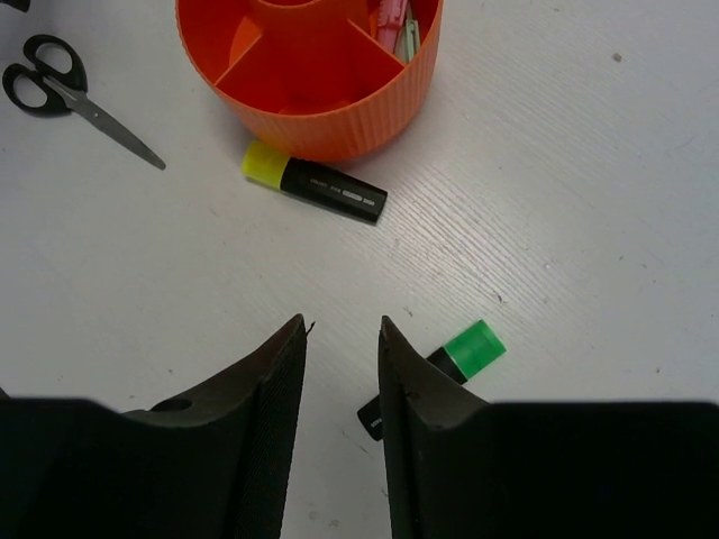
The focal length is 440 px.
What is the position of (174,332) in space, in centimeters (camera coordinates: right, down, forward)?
(-13.6, 4.2, 32.2)

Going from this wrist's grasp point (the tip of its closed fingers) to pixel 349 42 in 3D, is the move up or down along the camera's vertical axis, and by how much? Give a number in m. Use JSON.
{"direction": "up", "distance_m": 0.146}

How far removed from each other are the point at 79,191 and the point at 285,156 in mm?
173

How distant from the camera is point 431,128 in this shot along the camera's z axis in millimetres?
315

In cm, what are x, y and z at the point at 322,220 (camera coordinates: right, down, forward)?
(-2.7, -4.0, 31.7)

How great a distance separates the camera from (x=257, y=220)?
1.059 ft

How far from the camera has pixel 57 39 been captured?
0.353 metres

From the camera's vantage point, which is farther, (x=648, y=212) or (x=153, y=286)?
(x=153, y=286)

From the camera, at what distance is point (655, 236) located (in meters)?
0.290

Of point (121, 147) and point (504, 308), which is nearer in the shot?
point (504, 308)

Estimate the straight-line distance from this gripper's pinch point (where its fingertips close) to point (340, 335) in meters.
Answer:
0.160

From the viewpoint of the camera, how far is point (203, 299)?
1.055ft

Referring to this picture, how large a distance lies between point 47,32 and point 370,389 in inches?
15.33

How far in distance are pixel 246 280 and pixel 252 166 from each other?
0.081 meters

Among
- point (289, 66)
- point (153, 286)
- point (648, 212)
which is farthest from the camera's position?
point (153, 286)

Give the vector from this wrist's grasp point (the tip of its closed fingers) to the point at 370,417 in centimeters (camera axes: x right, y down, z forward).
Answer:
(1.3, 7.6, 14.0)

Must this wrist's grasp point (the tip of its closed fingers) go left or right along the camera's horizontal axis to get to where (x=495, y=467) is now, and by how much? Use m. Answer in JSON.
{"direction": "right", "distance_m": 0.017}

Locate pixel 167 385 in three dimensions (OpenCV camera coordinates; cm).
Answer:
(-14.0, 8.0, 31.8)

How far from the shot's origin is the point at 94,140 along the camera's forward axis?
34.5 centimetres

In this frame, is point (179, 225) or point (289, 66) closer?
point (289, 66)

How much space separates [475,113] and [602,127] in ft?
0.285

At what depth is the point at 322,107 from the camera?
11.90 inches

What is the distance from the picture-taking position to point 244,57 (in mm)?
236

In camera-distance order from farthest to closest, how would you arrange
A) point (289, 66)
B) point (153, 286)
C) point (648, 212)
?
point (153, 286) > point (648, 212) > point (289, 66)

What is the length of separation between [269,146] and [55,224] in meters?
0.184

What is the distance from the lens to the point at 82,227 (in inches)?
13.32

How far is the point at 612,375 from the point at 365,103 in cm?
23.1
